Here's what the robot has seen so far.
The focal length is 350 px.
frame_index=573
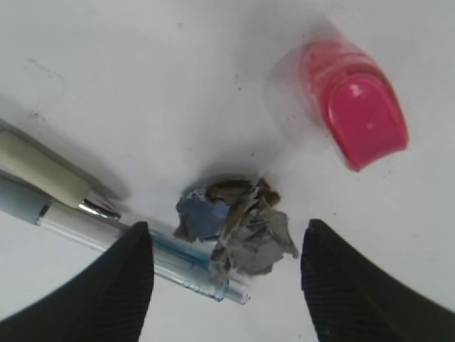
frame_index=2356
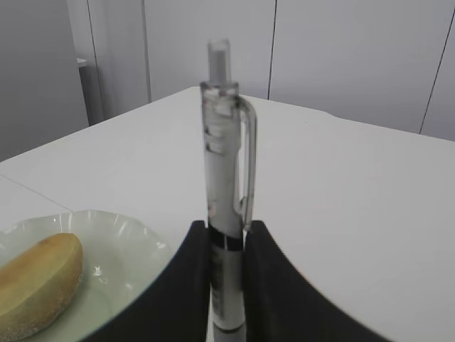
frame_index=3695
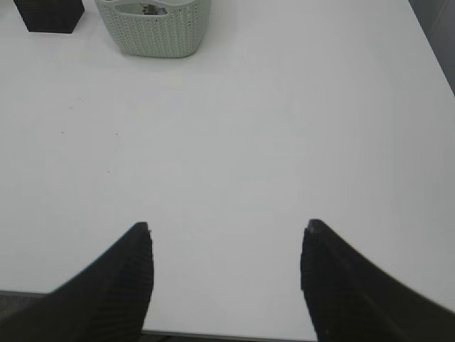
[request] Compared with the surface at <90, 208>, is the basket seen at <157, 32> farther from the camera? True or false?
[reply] True.
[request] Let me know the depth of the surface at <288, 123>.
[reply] 17.6 inches.
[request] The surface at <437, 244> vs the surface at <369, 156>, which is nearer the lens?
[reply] The surface at <437, 244>.
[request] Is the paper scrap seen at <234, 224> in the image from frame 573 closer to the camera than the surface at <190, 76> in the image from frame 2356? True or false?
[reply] True.
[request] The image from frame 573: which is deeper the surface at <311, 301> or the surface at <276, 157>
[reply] The surface at <276, 157>.
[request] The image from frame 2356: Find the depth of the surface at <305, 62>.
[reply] 37.2 inches.
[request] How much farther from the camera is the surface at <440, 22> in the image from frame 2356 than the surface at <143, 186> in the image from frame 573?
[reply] 24.1 inches.
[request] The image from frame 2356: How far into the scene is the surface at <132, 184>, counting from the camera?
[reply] 22.8 inches.
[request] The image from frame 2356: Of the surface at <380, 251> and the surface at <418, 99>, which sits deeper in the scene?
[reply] The surface at <418, 99>.
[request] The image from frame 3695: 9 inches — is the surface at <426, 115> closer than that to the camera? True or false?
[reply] False.
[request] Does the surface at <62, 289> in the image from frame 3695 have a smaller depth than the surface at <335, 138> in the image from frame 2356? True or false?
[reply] True.
